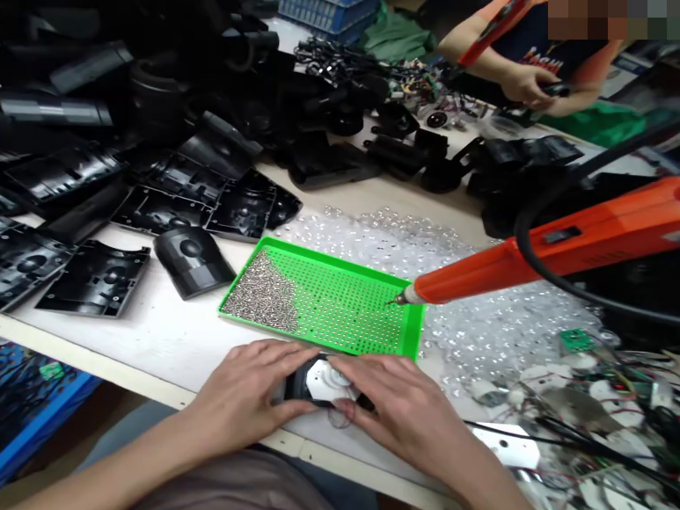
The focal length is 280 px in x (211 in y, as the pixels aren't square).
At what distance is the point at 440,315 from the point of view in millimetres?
403

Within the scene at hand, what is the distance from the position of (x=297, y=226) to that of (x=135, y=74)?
1.054ft

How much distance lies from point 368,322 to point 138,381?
0.900 ft

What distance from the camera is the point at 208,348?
1.002 feet

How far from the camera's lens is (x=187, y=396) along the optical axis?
268 millimetres

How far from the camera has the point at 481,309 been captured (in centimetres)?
42.5

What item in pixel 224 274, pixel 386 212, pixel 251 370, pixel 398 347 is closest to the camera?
pixel 251 370

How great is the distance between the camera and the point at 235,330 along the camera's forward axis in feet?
1.068

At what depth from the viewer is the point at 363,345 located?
36.6 centimetres

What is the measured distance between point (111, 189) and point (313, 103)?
42.0 cm

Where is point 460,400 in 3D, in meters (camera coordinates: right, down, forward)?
(0.148, 0.242, 0.387)

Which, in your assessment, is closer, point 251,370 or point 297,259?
point 251,370

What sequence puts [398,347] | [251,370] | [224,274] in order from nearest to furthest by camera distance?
[251,370], [224,274], [398,347]

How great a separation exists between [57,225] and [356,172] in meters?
0.445

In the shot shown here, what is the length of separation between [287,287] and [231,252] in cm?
10.4

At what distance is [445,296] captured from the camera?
0.226 meters

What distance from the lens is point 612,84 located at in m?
2.765

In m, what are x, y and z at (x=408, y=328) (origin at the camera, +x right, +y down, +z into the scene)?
(0.087, 0.129, 0.393)

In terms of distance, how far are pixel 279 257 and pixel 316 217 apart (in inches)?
4.47

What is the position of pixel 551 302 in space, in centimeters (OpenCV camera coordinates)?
(30.1, 9.0, 46.0)

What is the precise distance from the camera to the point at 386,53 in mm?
1740

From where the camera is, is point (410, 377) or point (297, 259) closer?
point (410, 377)
